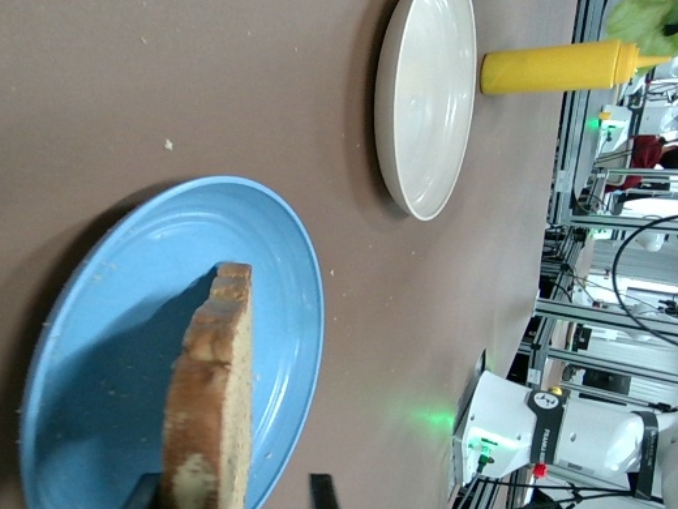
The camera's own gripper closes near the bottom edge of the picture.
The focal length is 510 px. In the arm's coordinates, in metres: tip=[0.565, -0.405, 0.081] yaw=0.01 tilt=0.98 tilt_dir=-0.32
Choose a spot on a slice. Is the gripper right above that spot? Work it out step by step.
Slice: at (206, 460)
Where the gripper would land: (75, 417)
Error right in the picture: about -0.018 m (measured parallel to the ground, though from here the point appears right of the landing spot)
Error up in the picture: about 0.029 m (measured parallel to the ground, though from here the point appears below the landing spot)
Picture right, in the arm's axes = (cos(yaw), sin(yaw)) = (cos(0.01), sin(0.01)) = (1.000, 0.010)
Picture up, in the arm's axes = (-sin(yaw), cos(yaw)) = (-0.010, 1.000)
Move = error right * picture right + error up * picture up = -0.018 * (1.000, 0.010) + 0.029 * (-0.010, 1.000) = (-0.018, 0.029) m
Target = tip + move = (0.565, -0.405) + (-0.018, 0.029) = (0.547, -0.376) m
Distance to move = sqrt((-0.018)^2 + 0.029^2) = 0.034 m
Lined up (within 0.02 m)? 0.034 >= 0.02, so no
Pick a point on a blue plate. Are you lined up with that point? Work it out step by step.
Blue plate: at (107, 368)
Where the gripper would land: (75, 417)
Error right in the picture: about 0.019 m
Error up in the picture: about 0.015 m
Picture right, in the arm's axes = (cos(yaw), sin(yaw)) = (cos(0.01), sin(0.01)) = (1.000, 0.010)
Picture up, in the arm's axes = (-sin(yaw), cos(yaw)) = (-0.010, 1.000)
Move = error right * picture right + error up * picture up = 0.019 * (1.000, 0.010) + 0.015 * (-0.010, 1.000) = (0.019, 0.015) m
Target = tip + move = (0.565, -0.405) + (0.019, 0.015) = (0.584, -0.390) m
Distance to move = sqrt(0.019^2 + 0.015^2) = 0.024 m
Lined up (within 0.02 m)? 0.024 >= 0.02, so no
